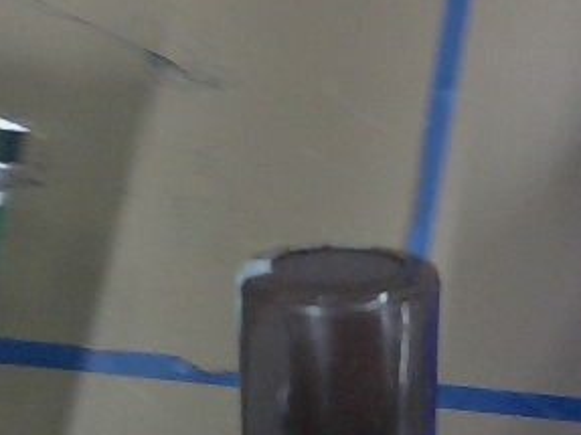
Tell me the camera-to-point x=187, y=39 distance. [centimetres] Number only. 34.2
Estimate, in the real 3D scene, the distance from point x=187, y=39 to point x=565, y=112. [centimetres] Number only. 14.8
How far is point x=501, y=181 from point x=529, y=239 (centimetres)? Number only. 2.6
